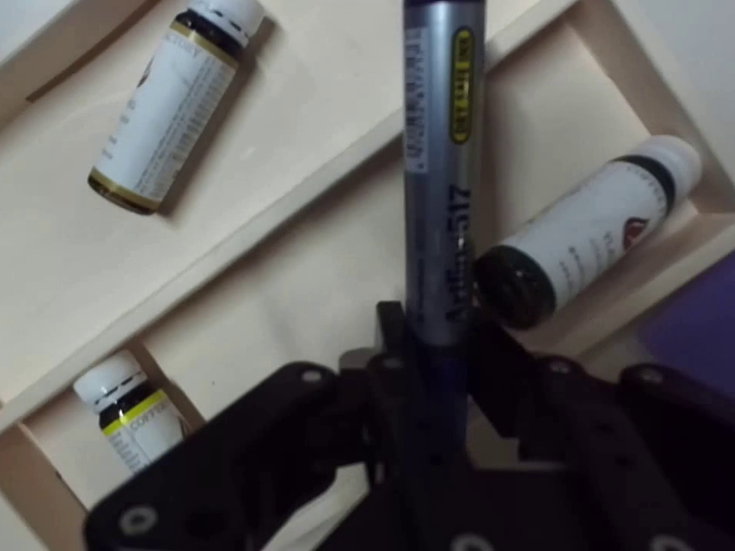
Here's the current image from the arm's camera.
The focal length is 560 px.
What's the as-the-crow-flies distance from the silver marker at (444, 168) to the dark-bottomed bottle at (589, 229), in inches? Return JSON. Answer: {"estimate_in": 2.0}
depth of the divider at (217, 260)
(in inches) Return JSON. Answer: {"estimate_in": 7.5}
How long would a straight line from the yellow-banded bottle at (134, 413) to the tray at (48, 275) be, in inches? Return JSON. Answer: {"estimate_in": 2.4}
Say which is more distant from the camera: the small bottle at (168, 114) or the silver marker at (444, 168). Return JSON. Answer: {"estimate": "small bottle"}
Estimate how far the divider at (217, 260) lies from the small bottle at (168, 114) in the physical scene. (in inches) Return JSON. Answer: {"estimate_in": 2.0}
the depth at the dark-bottomed bottle at (589, 229), in inches? Return JSON. Answer: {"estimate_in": 6.1}
Tell me if the tray at (48, 275) is nearer to the camera than 10 in. Return JSON. Answer: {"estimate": true}
Work out how far point (292, 239) is from point (396, 493). (in inches) Return JSON. Answer: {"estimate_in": 4.8}
